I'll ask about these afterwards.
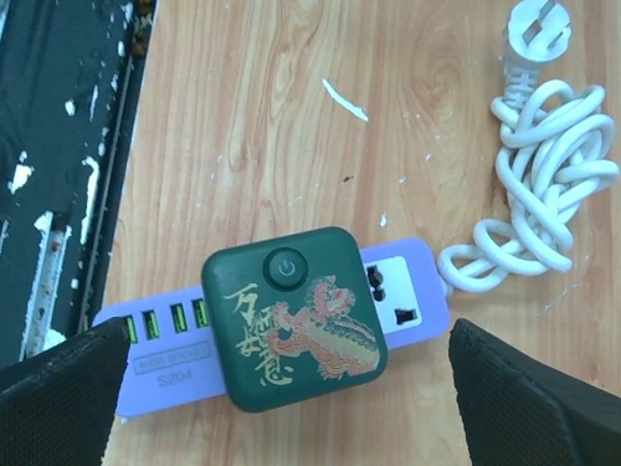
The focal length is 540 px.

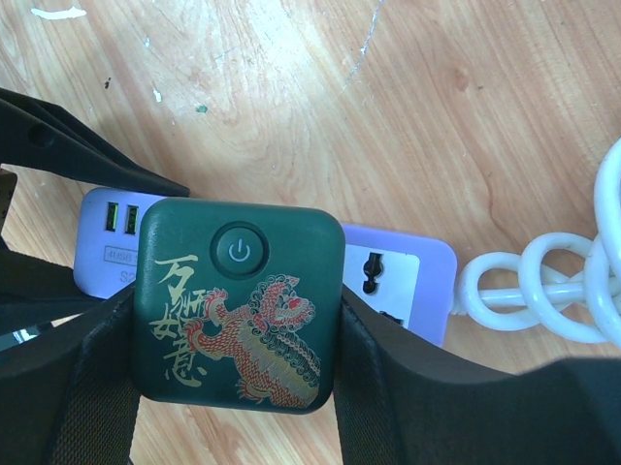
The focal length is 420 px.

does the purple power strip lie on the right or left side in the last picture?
right

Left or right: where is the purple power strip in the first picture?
left

